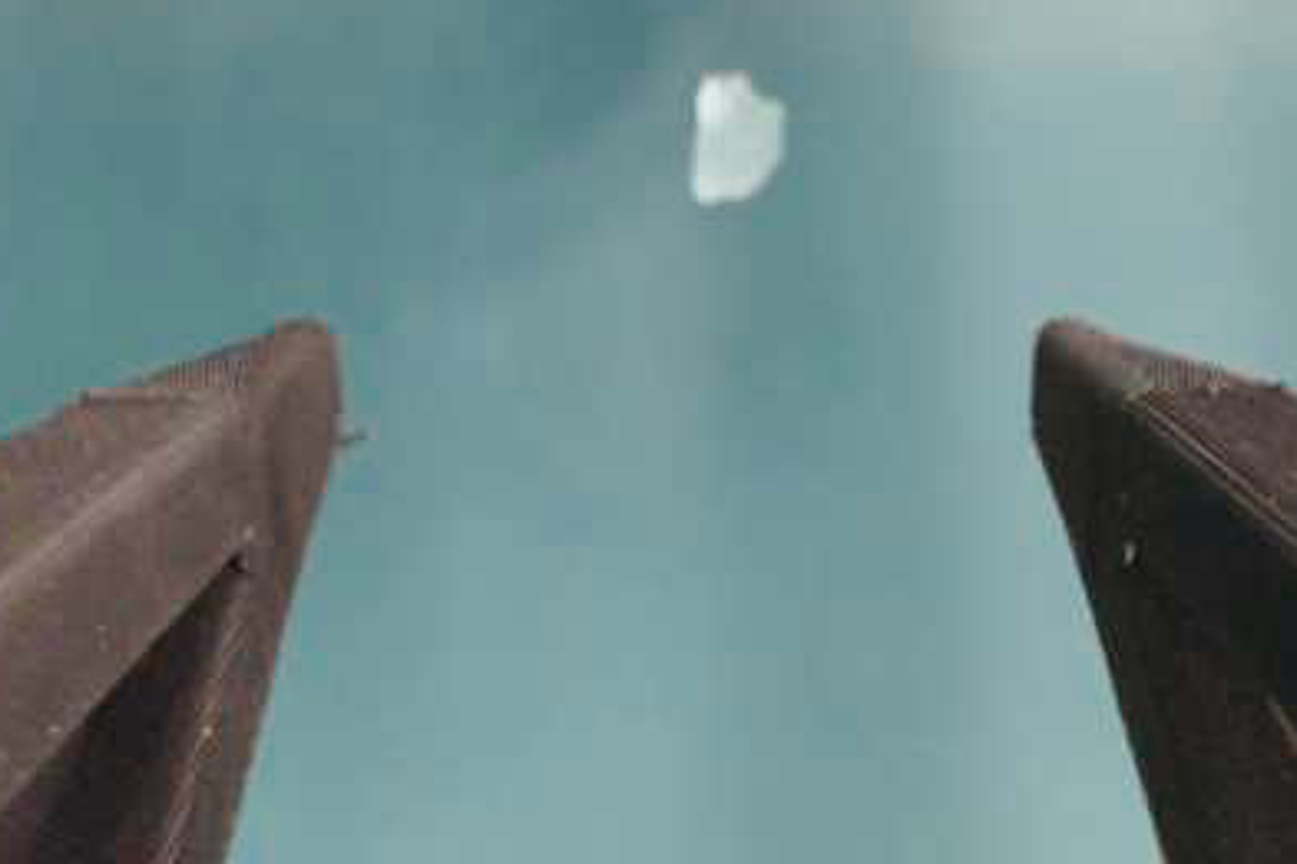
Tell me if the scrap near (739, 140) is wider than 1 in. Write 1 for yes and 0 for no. 0
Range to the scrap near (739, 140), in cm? 28.9
